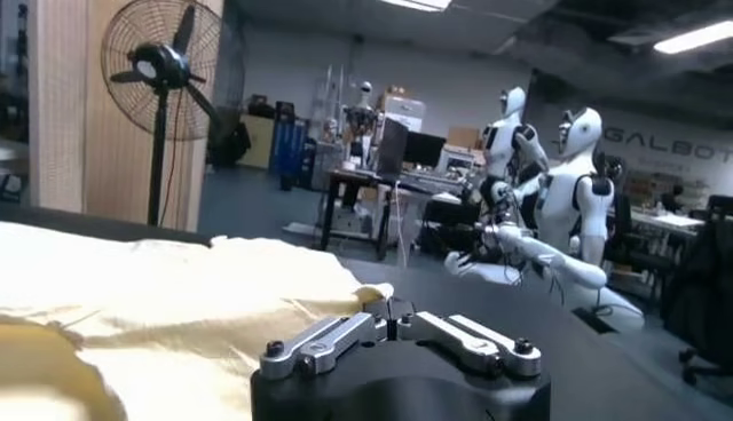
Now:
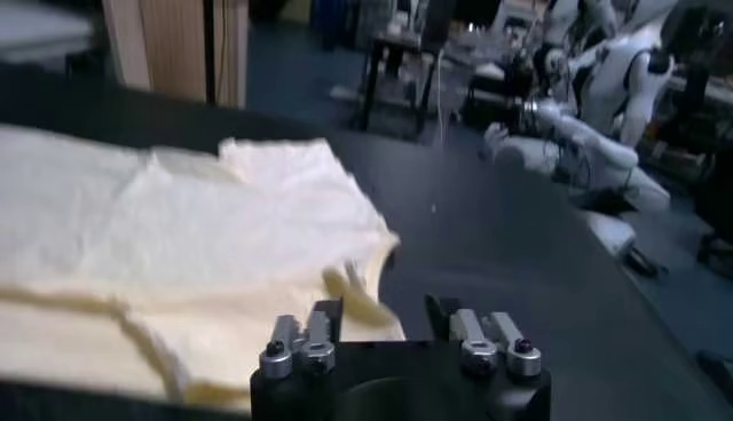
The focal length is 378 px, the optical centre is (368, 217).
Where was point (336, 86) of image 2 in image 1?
[293, 221]
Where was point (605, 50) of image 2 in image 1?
[548, 177]
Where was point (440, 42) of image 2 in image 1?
[395, 174]
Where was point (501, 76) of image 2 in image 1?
[458, 201]
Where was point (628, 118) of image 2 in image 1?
[585, 237]
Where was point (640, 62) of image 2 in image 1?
[584, 185]
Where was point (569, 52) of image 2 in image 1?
[512, 183]
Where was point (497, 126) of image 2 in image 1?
[456, 254]
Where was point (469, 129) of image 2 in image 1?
[428, 257]
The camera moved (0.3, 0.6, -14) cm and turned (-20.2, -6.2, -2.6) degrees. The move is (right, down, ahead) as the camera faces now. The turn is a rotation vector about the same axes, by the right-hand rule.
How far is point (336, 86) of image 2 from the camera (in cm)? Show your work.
Same point in image 1: (293, 221)
Lens distortion: small
Without the rotation = (293, 221) rotated by (20.2, 6.2, 2.6) degrees = (335, 81)
Parallax in y = 81 - 86 = -5 px, too small to triangulate
Estimated depth ≈ 400.1 cm
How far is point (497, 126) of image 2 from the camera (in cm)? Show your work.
Same point in image 1: (456, 254)
Lens distortion: small
Without the rotation = (456, 254) rotated by (20.2, 6.2, 2.6) degrees = (505, 123)
Parallax in x = 505 - 497 = 8 px, too small to triangulate
Estimated depth ≈ 280.2 cm
